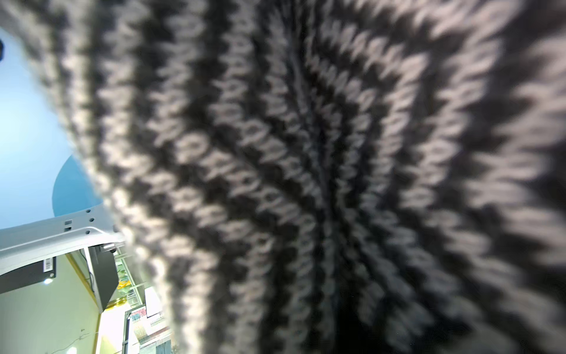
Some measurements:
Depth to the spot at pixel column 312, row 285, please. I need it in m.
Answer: The distance from the camera to the spot at pixel column 312, row 285 is 0.062 m.
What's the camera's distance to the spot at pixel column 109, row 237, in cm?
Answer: From the lens, the spot at pixel column 109, row 237 is about 31.8 cm away.
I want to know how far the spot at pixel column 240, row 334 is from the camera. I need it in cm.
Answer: From the viewpoint of this photo, the spot at pixel column 240, row 334 is 5.1 cm away.
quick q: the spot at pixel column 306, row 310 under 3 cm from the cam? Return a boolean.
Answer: false
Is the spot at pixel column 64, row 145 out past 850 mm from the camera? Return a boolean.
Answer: false
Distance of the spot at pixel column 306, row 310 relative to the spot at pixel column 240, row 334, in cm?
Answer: The vector from the spot at pixel column 240, row 334 to the spot at pixel column 306, row 310 has a length of 2.1 cm.
